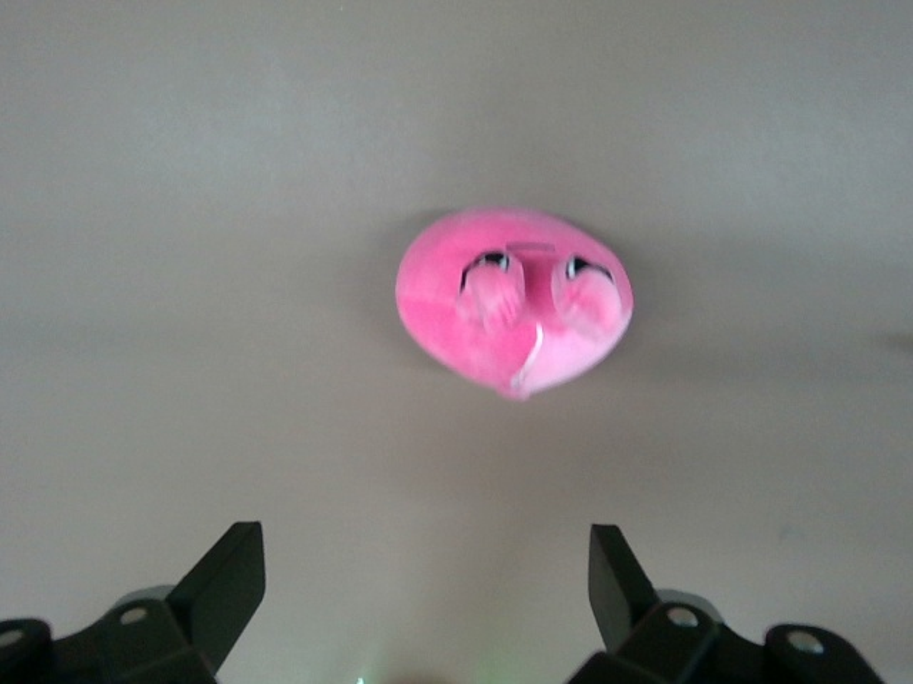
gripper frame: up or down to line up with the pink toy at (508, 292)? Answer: up
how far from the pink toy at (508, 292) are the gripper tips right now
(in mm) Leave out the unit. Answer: 208
